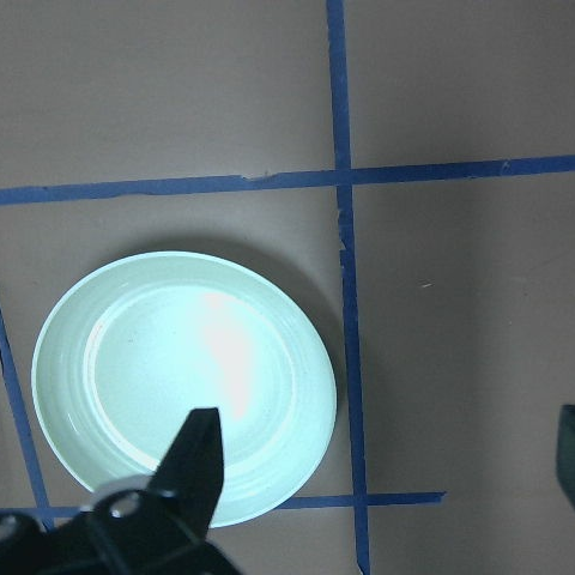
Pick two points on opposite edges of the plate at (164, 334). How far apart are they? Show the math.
Real span ≈ 19.6 cm
Opposite edges: (37, 340), (333, 426)
Span in the image = √((333 − 37)² + (426 − 340)²) = 308 px
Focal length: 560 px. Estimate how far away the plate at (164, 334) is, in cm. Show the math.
Depth = focal length × real span / span in the image = 560 × 19.6 / 308 = 35.6 cm
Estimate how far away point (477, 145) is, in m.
0.342
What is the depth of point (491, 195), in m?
0.351
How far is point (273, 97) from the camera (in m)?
0.335
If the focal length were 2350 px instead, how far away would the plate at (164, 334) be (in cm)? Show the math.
Depth = focal length × real span / span in the image = 2350 × 19.6 / 308 = 149.5 cm
